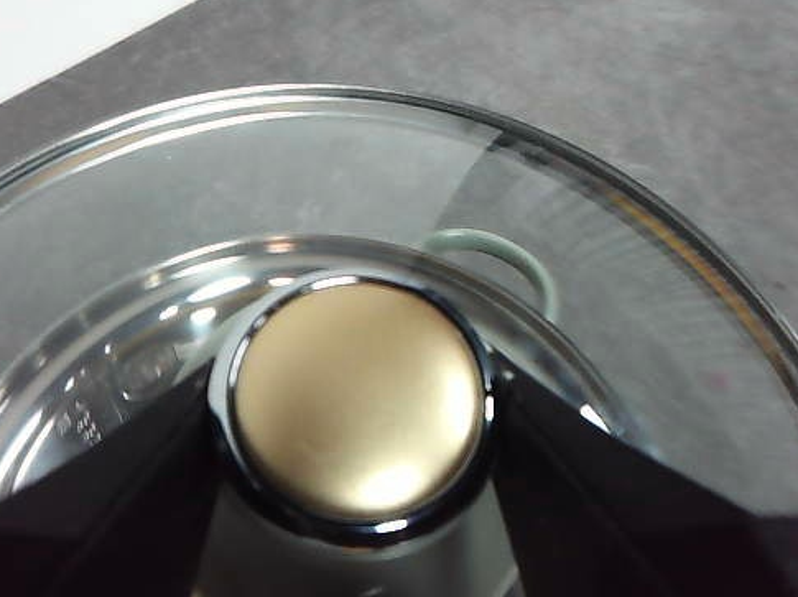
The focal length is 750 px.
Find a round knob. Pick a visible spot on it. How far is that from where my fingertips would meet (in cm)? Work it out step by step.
Where the fingertips would meet: at (354, 380), depth ≈ 13.3 cm
Round knob: at (359, 393), depth ≈ 10.4 cm
Forward = object depth - fingertip depth = 10.4 - 13.3 = -2.9 cm
Right of the fingertips ≈ 0.1 cm
Down from the fingertips ≈ -0.4 cm
Total distance = √(forward² + right² + down²) = √((-2.9)² + 0.1² + (-0.4)²) = 2.9 cm
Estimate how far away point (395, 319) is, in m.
0.112
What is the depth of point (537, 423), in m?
0.102
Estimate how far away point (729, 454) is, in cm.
20.2
